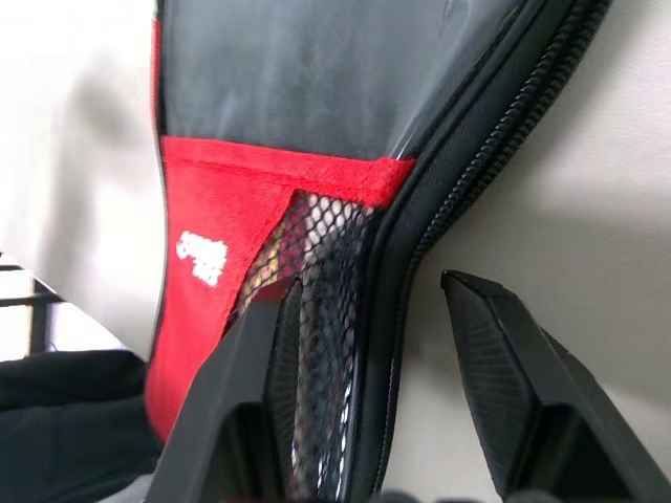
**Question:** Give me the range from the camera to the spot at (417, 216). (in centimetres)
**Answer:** 9.4 centimetres from the camera.

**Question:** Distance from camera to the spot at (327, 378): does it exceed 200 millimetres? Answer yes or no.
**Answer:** no

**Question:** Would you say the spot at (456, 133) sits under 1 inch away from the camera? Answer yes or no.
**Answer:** no

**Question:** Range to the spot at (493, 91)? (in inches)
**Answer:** The spot at (493, 91) sits about 3.2 inches away.

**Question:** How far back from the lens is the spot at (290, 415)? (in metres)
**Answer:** The depth is 0.075 metres.

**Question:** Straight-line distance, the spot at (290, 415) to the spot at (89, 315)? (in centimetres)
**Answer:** Best guess: 23.0 centimetres.

